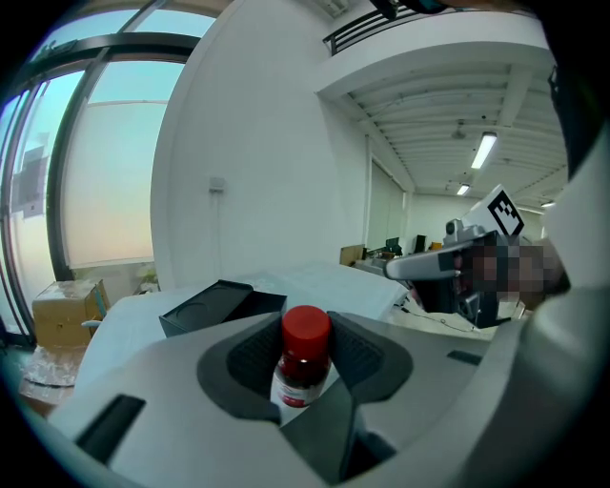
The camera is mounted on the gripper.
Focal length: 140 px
(1) Which is nearest the camera out of the spot at pixel 332,342 and the spot at pixel 396,177?
Solution: the spot at pixel 332,342
(2) Along the viewing direction, how far away is the spot at pixel 292,233?
Solution: about 1159mm
(3) Report the depth value at the small bottle at 304,355.
Solution: about 87mm
(4) Tell which is farther away: the spot at pixel 358,147 or the spot at pixel 176,216.
Solution: the spot at pixel 358,147
(5) Would the spot at pixel 437,215 be more than 8000mm from the camera in this shot? Answer yes or no.
Solution: no
